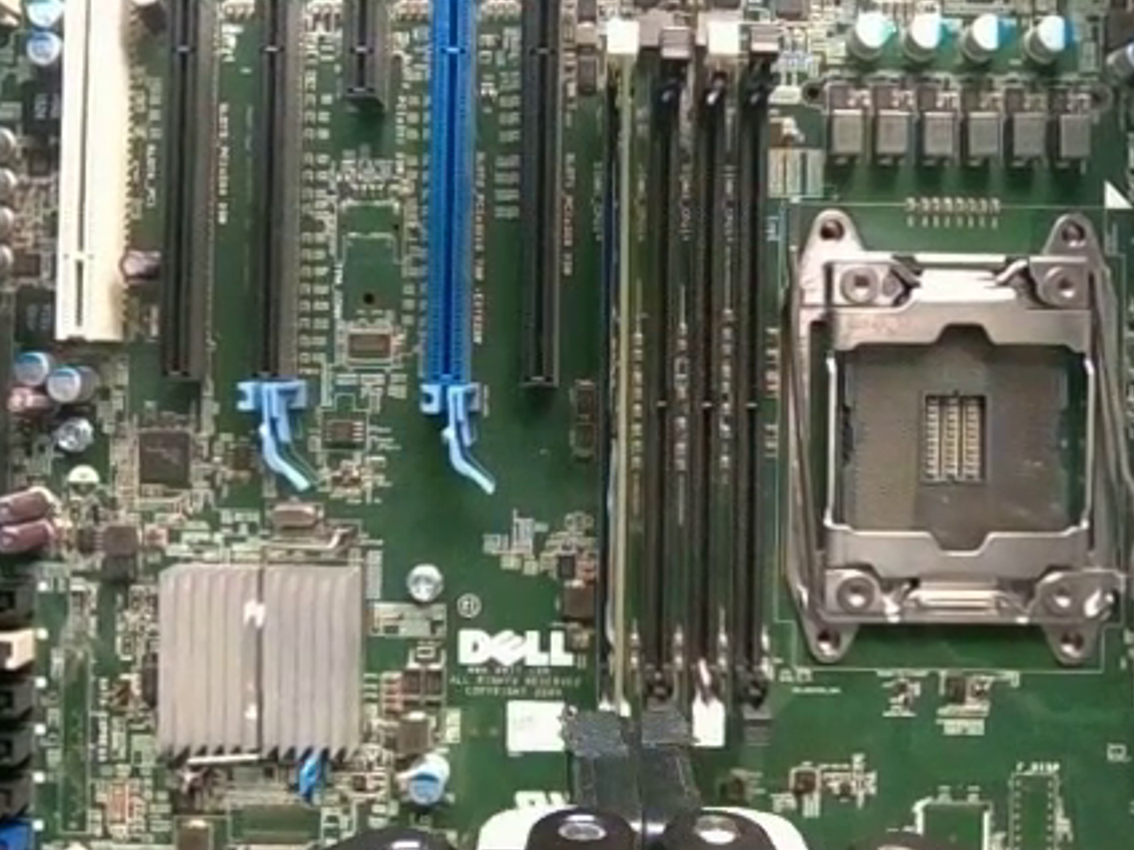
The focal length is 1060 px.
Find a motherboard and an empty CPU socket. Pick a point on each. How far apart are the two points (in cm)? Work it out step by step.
Motherboard: pixel (394, 576), depth ≈ 24.5 cm
Empty CPU socket: pixel (958, 431), depth ≈ 24.2 cm
Gap in the image plane ≈ 13.5 cm
Depth gap = 24.5 - 24.2 = 0.3 cm
Total distance = √(gap in the image plane² + depth gap²) = √(13.5² + 0.3²) = 13.5 cm
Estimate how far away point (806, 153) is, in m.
0.246
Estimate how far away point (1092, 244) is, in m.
0.244
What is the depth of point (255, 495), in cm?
24.6
